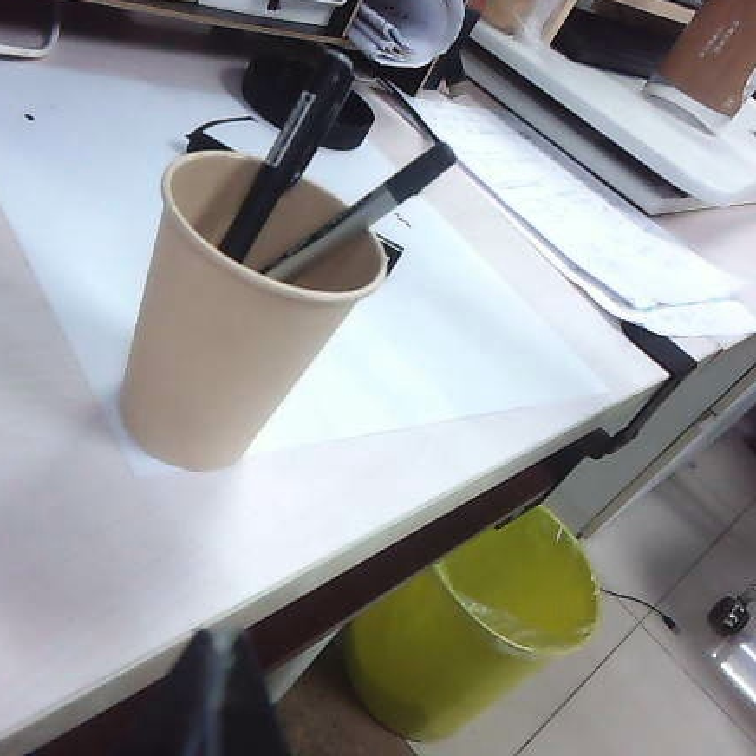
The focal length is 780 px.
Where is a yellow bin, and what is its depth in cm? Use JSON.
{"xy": [479, 645], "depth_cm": 83.0}
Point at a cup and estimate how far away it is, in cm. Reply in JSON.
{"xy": [224, 325], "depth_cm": 23.6}
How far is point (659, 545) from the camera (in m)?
1.421
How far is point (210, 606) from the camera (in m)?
0.247
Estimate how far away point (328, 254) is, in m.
0.257
